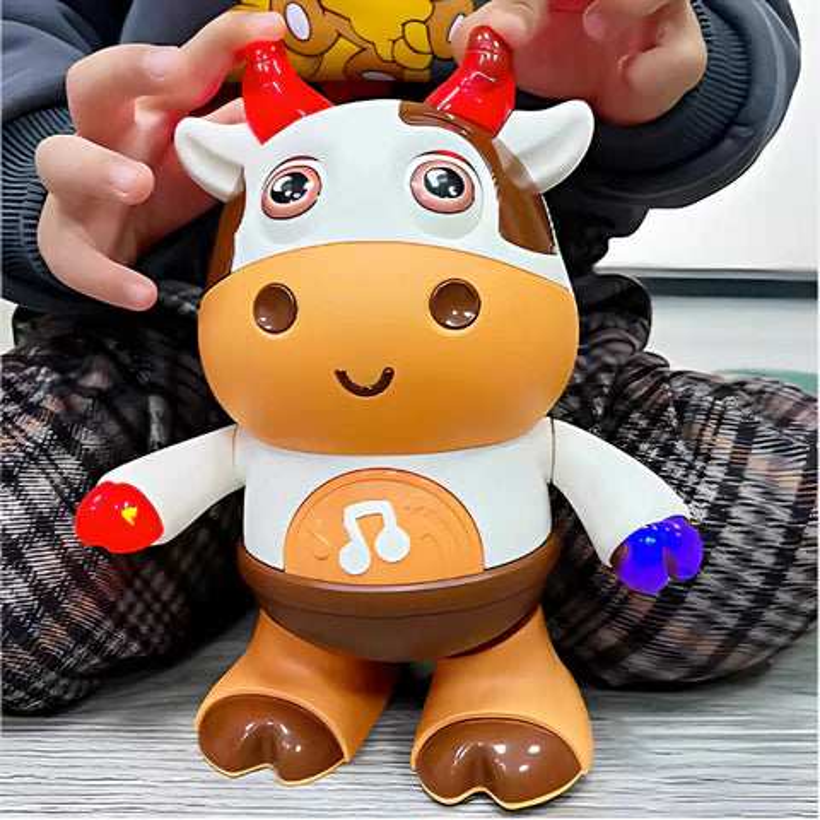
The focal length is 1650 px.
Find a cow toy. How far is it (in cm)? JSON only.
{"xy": [398, 431], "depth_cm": 44.8}
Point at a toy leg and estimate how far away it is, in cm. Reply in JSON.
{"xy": [504, 723], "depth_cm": 46.7}
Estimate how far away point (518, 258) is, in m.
0.452
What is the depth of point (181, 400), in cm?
55.4
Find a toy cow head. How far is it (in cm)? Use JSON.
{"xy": [388, 262], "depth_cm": 43.6}
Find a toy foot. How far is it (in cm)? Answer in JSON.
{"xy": [496, 762], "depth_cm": 45.8}
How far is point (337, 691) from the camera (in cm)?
48.6
